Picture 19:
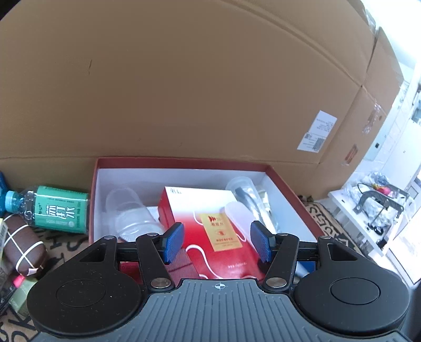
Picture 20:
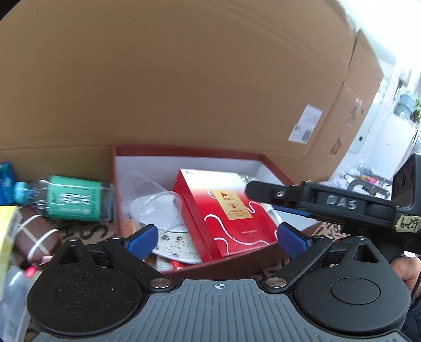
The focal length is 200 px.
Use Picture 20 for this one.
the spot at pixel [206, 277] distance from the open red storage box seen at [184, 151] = 19.1cm
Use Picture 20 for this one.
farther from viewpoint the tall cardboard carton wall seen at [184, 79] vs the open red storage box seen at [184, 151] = The open red storage box
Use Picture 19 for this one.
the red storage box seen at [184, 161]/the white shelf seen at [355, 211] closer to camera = The red storage box
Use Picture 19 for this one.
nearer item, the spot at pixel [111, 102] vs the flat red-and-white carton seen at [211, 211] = The spot at pixel [111, 102]
